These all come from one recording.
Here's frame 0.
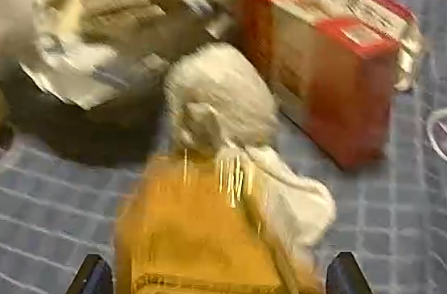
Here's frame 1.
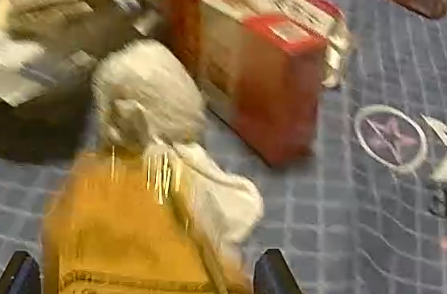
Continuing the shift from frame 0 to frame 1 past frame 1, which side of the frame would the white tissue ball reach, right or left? left
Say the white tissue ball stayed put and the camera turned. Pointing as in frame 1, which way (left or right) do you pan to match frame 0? left
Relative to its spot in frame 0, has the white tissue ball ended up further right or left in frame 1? left
